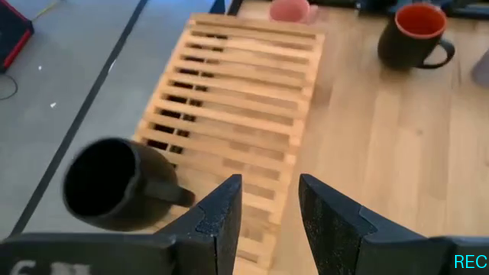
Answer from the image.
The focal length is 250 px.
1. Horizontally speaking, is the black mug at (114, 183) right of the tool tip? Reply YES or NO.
NO
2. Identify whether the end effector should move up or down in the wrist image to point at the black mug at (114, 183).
Down
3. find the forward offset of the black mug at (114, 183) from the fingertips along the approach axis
17.2 centimeters
